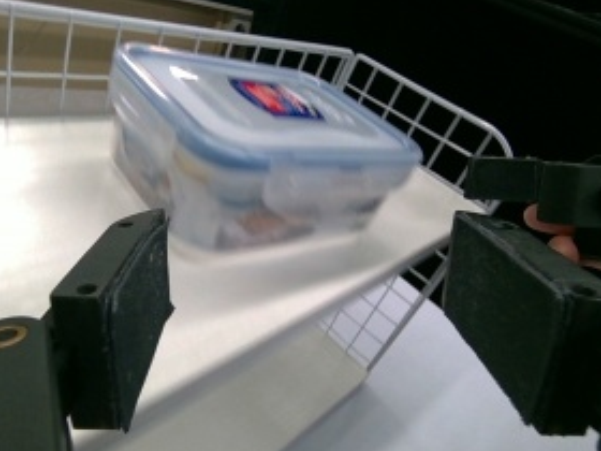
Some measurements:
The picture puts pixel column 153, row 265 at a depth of 91 mm.
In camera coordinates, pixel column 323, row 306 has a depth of 191 mm.
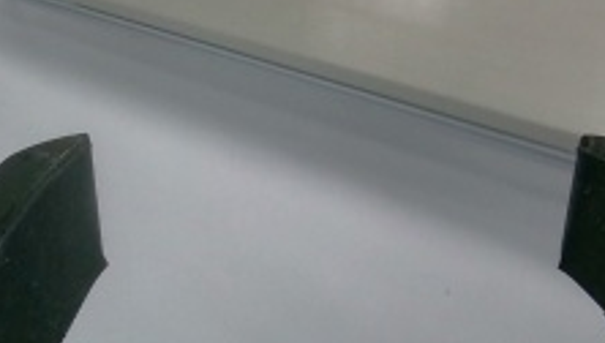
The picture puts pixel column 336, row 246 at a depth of 201 mm.
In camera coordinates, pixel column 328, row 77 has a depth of 262 mm.
